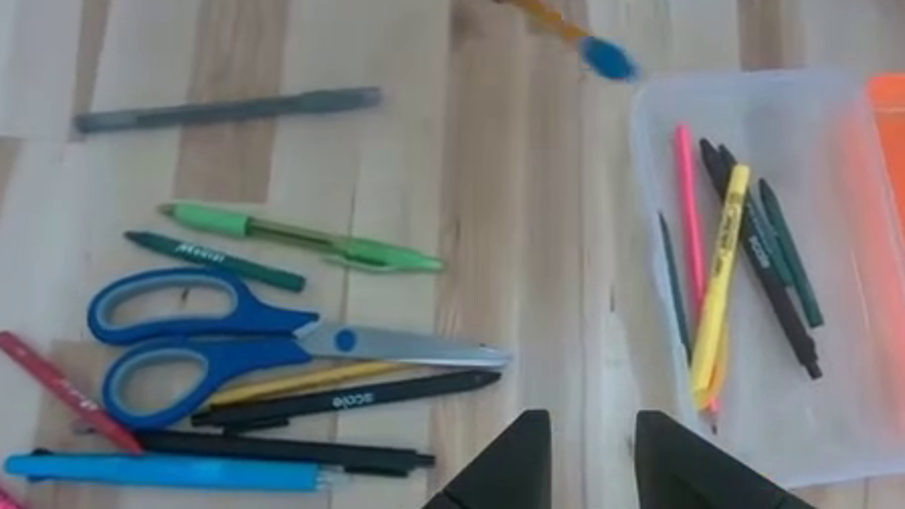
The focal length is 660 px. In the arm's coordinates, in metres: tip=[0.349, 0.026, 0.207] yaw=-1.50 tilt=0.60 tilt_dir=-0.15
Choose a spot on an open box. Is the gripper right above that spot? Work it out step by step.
Open box: pixel (790, 297)
Spot straight below the gripper: (484, 460)
Offset right in the picture ≈ 0.168 m
Offset up in the picture ≈ 0.088 m
Picture right, in the arm's axes = (cos(yaw), sin(yaw)) = (cos(-1.50), sin(-1.50)) = (0.071, -0.997)
Picture up, in the arm's axes = (-sin(yaw), cos(yaw)) = (0.997, 0.071)
Move = offset right × picture right + offset up × picture up = 0.168 × (0.071, -0.997) + 0.088 × (0.997, 0.071) = (0.100, -0.161) m
New position = tip + move = (0.349, 0.026) + (0.100, -0.161) = (0.449, -0.135) m
Length of the move = √(0.100² + (-0.161)²) = 0.190 m
Lined up (within 0.02 m)? 0.190 ≥ 0.02, so no
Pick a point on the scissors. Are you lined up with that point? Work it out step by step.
Scissors: pixel (227, 340)
Spot straight below the gripper: (484, 460)
Offset right in the picture ≈ -0.123 m
Offset up in the picture ≈ 0.054 m
Picture right, in the arm's axes = (cos(yaw), sin(yaw)) = (cos(-1.50), sin(-1.50)) = (0.071, -0.997)
Picture up, in the arm's axes = (-sin(yaw), cos(yaw)) = (0.997, 0.071)
Move = offset right × picture right + offset up × picture up = -0.123 × (0.071, -0.997) + 0.054 × (0.997, 0.071) = (0.045, 0.126) m
New position = tip + move = (0.349, 0.026) + (0.045, 0.126) = (0.394, 0.152) m
Length of the move = √(0.045² + 0.126²) = 0.134 m
Lined up (within 0.02 m)? 0.134 ≥ 0.02, so no
